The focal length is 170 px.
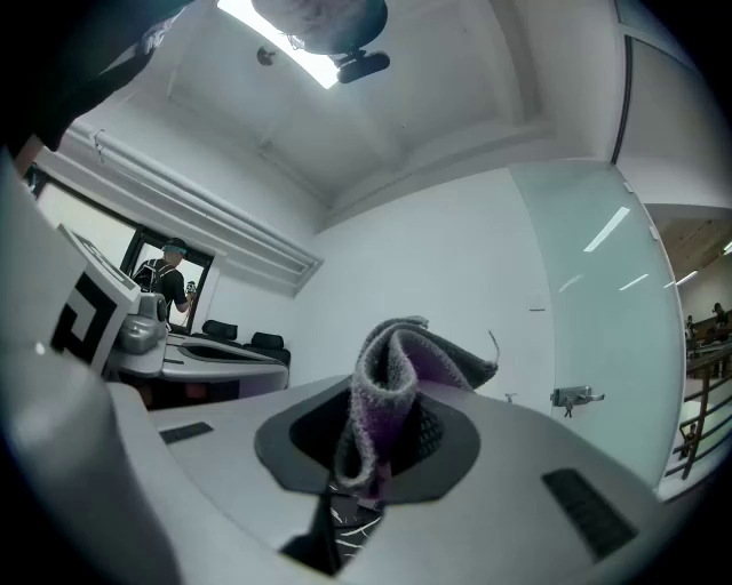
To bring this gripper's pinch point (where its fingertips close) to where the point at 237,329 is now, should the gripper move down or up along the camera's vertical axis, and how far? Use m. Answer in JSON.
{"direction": "down", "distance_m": 0.235}

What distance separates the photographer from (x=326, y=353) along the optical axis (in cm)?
122.5

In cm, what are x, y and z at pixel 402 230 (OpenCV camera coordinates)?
(19.7, -44.8, 107.4)

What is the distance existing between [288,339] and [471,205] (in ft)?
6.129

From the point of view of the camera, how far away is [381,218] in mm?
1226

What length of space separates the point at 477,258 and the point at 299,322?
151.9 centimetres

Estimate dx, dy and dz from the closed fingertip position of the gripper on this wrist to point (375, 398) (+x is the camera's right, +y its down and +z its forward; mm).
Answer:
(9, -9, -36)

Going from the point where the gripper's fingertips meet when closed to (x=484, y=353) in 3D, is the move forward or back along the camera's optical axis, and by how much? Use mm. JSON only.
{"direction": "forward", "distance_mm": 532}

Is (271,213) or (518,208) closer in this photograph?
(518,208)

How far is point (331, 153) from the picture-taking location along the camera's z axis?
1613mm

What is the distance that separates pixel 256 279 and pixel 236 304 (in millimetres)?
331

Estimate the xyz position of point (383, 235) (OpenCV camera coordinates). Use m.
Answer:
(0.083, -0.439, 1.163)

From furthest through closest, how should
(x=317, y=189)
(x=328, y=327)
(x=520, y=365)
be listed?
1. (x=317, y=189)
2. (x=328, y=327)
3. (x=520, y=365)

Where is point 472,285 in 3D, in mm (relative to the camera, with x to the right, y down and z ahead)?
(469, -64, 734)

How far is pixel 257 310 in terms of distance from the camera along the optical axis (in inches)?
62.00

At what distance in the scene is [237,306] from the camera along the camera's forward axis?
1442mm

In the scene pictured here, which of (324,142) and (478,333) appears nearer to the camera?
(478,333)

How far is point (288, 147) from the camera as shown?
149.5 centimetres

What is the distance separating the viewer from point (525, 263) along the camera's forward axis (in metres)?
0.601

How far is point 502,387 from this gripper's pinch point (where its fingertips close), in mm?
767

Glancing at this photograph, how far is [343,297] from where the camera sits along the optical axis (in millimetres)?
1252

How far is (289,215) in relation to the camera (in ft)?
5.736

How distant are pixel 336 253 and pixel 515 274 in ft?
4.217

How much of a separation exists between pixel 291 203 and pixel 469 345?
7.164 feet

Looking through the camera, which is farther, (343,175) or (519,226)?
(343,175)

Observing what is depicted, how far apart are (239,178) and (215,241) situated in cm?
72.1

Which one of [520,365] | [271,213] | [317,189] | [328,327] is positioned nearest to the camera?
[520,365]
